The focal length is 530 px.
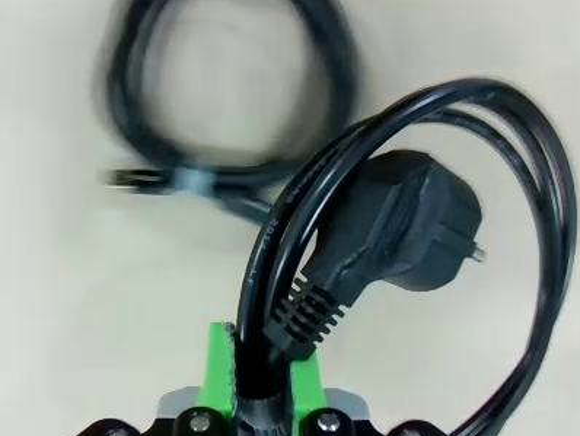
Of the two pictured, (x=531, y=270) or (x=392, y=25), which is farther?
(x=531, y=270)

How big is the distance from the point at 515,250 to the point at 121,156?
239mm

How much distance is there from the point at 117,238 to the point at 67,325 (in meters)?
0.065

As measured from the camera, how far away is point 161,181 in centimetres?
26.1

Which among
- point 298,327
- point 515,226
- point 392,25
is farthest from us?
point 515,226

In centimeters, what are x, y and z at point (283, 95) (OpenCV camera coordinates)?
(-0.3, -6.5, 27.5)

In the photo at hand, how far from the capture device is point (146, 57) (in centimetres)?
26.3

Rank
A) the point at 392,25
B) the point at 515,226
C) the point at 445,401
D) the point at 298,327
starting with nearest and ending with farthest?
the point at 298,327 < the point at 392,25 < the point at 515,226 < the point at 445,401

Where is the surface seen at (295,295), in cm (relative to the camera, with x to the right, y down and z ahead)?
(0.1, 1.9, 13.1)

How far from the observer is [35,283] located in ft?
0.935

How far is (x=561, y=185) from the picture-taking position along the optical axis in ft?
0.497

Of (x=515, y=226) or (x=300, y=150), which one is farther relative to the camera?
(x=515, y=226)

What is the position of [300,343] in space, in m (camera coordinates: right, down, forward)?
(0.003, 0.031, 0.127)

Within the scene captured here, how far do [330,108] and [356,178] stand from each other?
5.89 inches

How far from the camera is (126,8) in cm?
25.4

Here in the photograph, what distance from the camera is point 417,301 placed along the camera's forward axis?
0.308 metres

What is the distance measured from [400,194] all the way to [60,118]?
0.700ft

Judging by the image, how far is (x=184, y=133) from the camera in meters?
0.274

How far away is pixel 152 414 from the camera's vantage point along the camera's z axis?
310 mm

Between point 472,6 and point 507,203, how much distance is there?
0.117 m

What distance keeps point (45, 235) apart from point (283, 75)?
0.161 meters

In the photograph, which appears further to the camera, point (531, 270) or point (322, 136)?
point (531, 270)

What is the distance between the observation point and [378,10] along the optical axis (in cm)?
26.9
